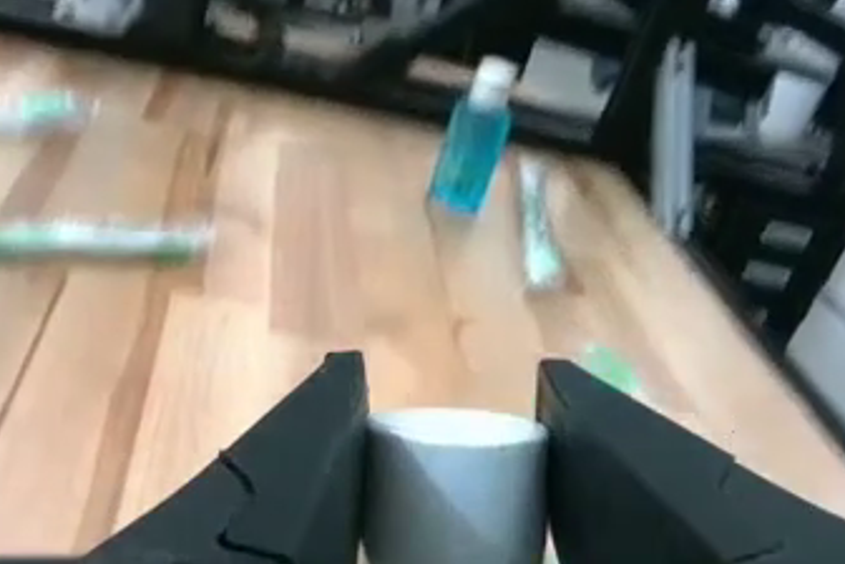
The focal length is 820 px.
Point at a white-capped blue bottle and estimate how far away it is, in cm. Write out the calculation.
Pixel: (479, 124)
Opposite edges: (453, 211), (501, 59)
Size in pixels = sqrt((501 - 453)**2 + (211 - 59)**2) = 159 px
True size ~ 9.6 cm
Depth = focal length * true size / size in pixels = 820 * 9.6 / 159 = 49.5 cm
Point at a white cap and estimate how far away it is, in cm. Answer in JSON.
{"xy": [496, 74], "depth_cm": 47.9}
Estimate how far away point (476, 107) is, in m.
0.48
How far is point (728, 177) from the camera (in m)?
0.68
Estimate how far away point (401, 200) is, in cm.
50.6
